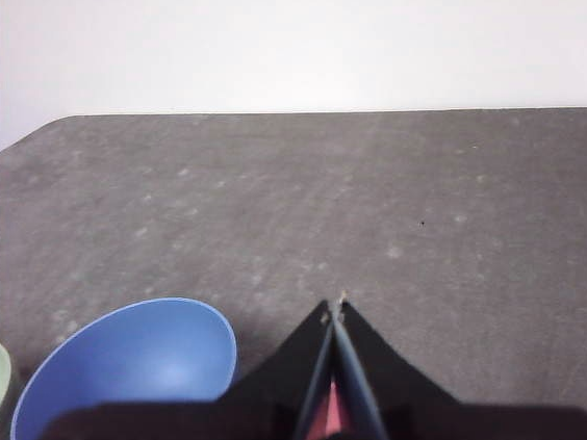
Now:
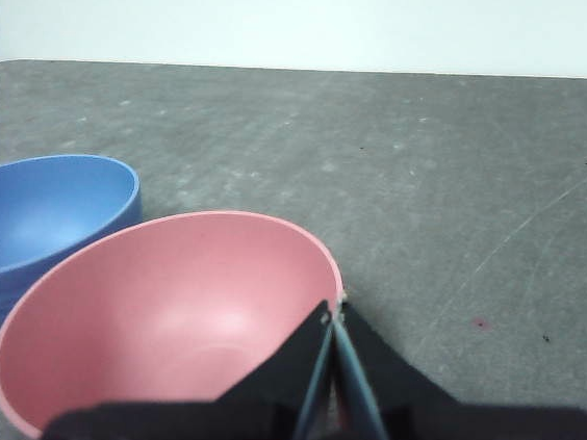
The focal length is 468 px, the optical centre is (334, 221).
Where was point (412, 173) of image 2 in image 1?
[480, 257]
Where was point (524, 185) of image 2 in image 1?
out of view
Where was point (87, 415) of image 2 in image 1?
on the gripper
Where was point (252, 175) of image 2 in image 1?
[321, 267]
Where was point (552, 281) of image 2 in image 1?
out of view
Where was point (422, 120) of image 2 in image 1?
[479, 178]
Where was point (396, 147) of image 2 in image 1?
[457, 220]
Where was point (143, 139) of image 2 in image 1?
[209, 223]
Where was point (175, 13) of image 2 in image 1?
[217, 65]
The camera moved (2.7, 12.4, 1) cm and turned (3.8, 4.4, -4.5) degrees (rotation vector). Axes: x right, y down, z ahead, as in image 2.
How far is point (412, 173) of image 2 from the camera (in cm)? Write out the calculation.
Same point in image 1: (480, 257)
Lens distortion: small
With the camera's turn undone = (480, 257) rotated by (-3.8, -4.4, 4.5) degrees = (438, 297)
Disparity in y = 297 − 173 = 124 px
Pixels from centre = 297 − 221 = 76 px
Depth = (focal length × move down − pixels from centre × move ahead) / disparity = (468 × 12.4 − 76 × 1) / 124 = (5803.2 − 76) / 124 = 5727.2 / 124 = 46.2 cm
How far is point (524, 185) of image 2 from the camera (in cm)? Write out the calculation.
Same point in image 1: out of view, so can't triangulate
Depth ≈ 42.7 cm
